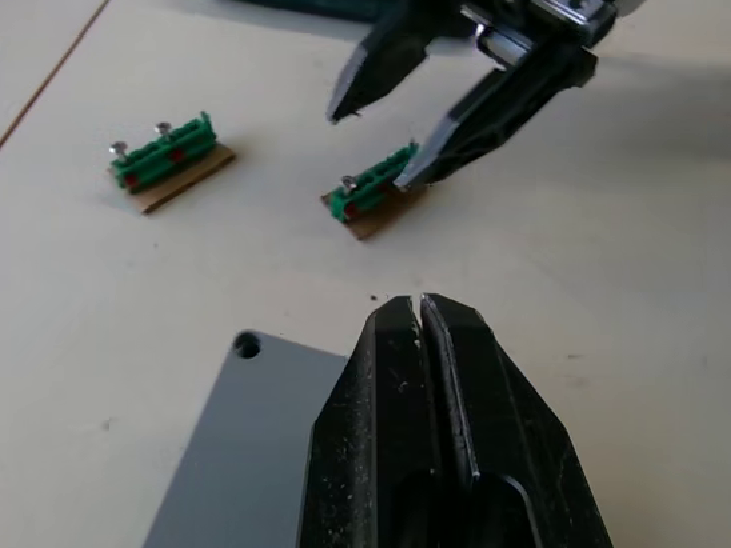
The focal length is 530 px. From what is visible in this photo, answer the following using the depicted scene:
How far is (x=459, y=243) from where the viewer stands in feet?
0.765

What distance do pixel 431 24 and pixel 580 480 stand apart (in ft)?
0.682

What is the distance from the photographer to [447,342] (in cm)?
7.5

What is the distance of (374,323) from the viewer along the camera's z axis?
81mm

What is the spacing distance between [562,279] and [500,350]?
165mm

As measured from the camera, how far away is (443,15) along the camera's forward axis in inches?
8.78

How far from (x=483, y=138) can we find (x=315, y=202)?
8.4cm

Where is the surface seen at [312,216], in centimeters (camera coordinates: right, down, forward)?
(-2.4, -2.6, 23.6)

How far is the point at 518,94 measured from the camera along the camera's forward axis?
0.188 metres

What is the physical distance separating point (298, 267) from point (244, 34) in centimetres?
16.2

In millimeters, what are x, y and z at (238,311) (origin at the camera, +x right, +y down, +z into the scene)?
(-51, 15, 210)

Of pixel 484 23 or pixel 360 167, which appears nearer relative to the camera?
pixel 484 23

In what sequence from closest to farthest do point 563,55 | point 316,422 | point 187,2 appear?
point 316,422 < point 563,55 < point 187,2

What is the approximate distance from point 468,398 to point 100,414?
0.162 metres

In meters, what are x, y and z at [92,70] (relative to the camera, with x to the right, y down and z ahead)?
(-0.146, -0.109, 0.276)

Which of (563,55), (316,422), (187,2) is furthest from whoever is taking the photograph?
(187,2)

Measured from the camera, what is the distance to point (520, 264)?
9.01 inches

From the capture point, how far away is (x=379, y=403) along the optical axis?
2.57 inches

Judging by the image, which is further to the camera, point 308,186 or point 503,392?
point 308,186

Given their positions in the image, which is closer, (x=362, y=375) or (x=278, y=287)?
(x=362, y=375)

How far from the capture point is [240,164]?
0.819 ft

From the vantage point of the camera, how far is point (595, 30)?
181mm

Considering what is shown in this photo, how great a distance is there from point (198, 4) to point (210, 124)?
120 millimetres
